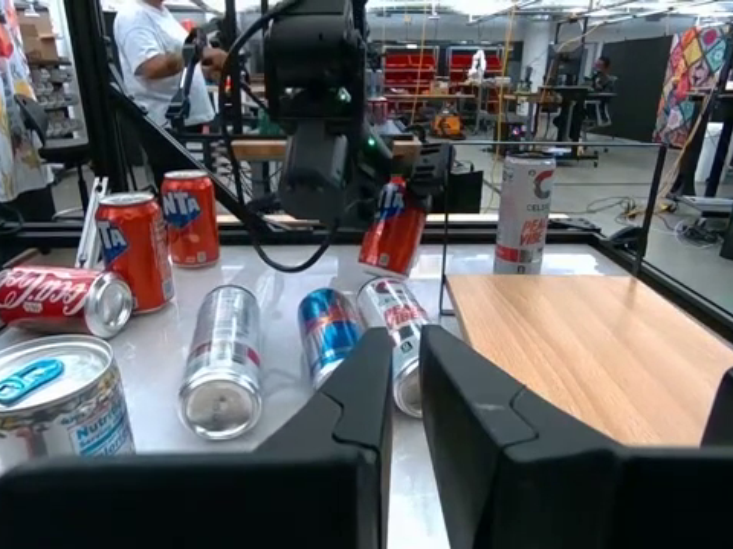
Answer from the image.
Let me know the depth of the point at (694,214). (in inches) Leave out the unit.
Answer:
143.5
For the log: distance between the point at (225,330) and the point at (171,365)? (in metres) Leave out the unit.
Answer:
0.093
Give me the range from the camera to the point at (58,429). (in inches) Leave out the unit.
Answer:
8.3
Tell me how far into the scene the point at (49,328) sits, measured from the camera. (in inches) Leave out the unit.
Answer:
18.4
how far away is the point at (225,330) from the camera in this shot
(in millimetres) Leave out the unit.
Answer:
377
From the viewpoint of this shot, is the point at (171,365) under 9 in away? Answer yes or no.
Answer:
No.
